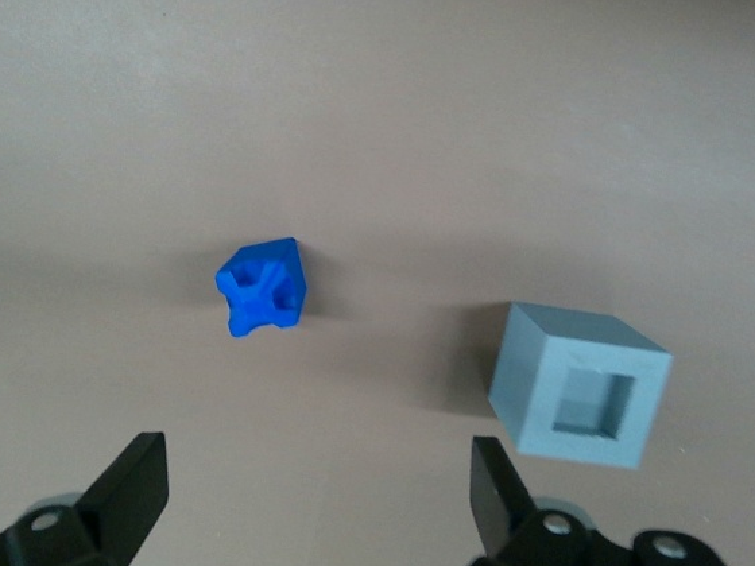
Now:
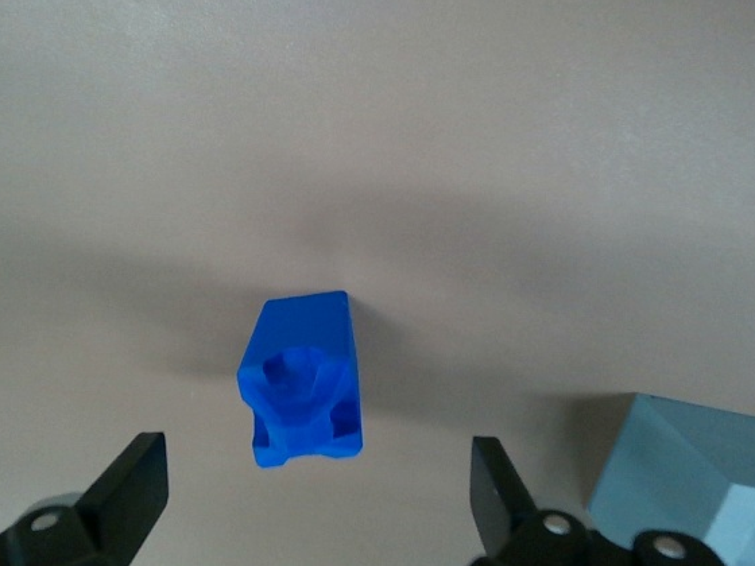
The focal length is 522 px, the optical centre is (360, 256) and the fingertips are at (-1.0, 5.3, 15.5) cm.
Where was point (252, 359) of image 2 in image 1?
[226, 269]
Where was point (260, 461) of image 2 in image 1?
[233, 332]
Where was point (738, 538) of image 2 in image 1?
[557, 375]
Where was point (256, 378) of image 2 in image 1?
[228, 277]
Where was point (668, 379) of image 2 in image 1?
[533, 290]
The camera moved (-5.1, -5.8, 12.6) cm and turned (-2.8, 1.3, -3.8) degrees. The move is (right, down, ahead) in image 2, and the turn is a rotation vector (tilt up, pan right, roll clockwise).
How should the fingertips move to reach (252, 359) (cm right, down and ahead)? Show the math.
Same point in image 1: (226, 269)
Lens distortion: small
Corrected for the turn = (226, 269) rotated by (2.8, -1.3, 3.8) degrees = (214, 234)
Disparity in y = 234 - 359 = -125 px
Pixels from centre = 234 - 256 = -22 px
Depth = (focal length * move down - pixels from centre * move ahead) / disparity = (522 * (-5.8) - (-22) * 12.6) / (-125) = (-3027.6 - (-277.2)) / (-125) = -2750.4 / (-125) = 22.0 cm
Right of the camera = (x - centre x) * depth / focal length = (252 - 360) * 22.0 / 522 = -4.6 cm
Down from the camera = (y - centre y) * depth / focal length = (359 - 256) * 22.0 / 522 = 4.3 cm
From the fingertips = (right, down, depth) - fingertips = (-4.6, 4.3, 22.0) - (-1.0, 5.3, 15.5) = (-3.6, -1.0, 6.5) cm
If I closed now, would that point be between the fingertips? no
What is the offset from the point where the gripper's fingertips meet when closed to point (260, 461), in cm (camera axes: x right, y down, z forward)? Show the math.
Same point in image 1: (233, 332)
Lens distortion: small
Corrected for the turn = (233, 332) rotated by (2.8, -1.3, 3.8) degrees = (217, 298)
Disparity in y = 298 - 461 = -163 px
Pixels from centre = 298 - 256 = 42 px
Depth = (focal length * move down - pixels from centre * move ahead) / disparity = (522 * (-5.8) - 42 * 12.6) / (-163) = (-3027.6 - 529.2) / (-163) = -3556.8 / (-163) = 21.8 cm
Right of the camera = (x - centre x) * depth / focal length = (260 - 360) * 21.8 / 522 = -4.2 cm
Down from the camera = (y - centre y) * depth / focal length = (461 - 256) * 21.8 / 522 = 8.6 cm
From the fingertips = (right, down, depth) - fingertips = (-4.2, 8.6, 21.8) - (-1.0, 5.3, 15.5) = (-3.2, 3.3, 6.3) cm
If I closed now, would that point be between the fingertips? no
